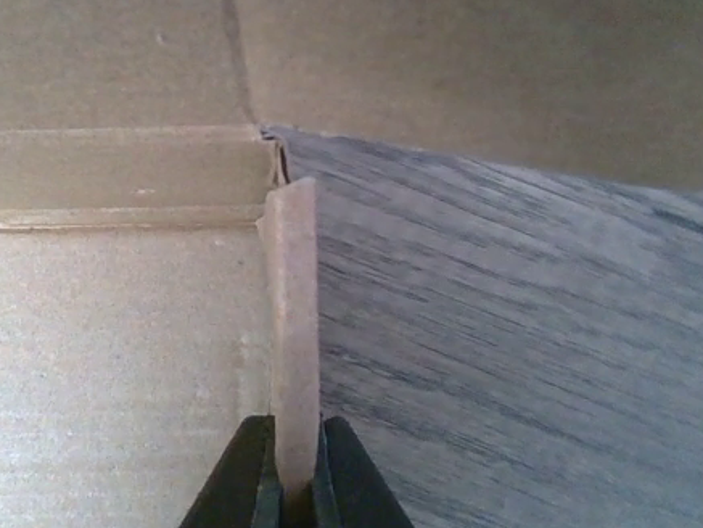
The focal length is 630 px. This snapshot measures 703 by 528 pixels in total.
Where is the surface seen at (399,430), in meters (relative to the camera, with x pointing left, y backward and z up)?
(-0.010, -0.136, -0.035)

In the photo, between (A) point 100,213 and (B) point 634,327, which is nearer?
(A) point 100,213

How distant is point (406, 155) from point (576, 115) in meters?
0.041

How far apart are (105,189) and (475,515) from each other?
102 mm

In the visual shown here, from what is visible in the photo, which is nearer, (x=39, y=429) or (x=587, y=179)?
(x=39, y=429)

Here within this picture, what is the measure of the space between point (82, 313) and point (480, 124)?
0.313ft

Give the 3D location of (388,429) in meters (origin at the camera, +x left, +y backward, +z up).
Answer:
(-0.007, -0.136, -0.035)

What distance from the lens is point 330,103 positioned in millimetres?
138

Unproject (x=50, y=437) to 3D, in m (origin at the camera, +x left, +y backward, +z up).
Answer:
(0.060, -0.120, -0.034)

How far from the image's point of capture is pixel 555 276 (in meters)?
0.143

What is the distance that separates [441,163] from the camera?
0.141 m

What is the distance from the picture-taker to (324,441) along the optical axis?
83mm

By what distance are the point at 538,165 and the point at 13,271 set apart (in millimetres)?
117

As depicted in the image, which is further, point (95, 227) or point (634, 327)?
point (634, 327)

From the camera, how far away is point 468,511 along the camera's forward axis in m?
0.137

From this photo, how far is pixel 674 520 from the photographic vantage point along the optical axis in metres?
0.143

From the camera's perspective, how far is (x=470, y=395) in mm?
139

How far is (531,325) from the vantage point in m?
0.142

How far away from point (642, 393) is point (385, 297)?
5.9 cm

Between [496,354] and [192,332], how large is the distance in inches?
2.56

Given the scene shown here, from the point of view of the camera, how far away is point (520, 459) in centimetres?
13.9
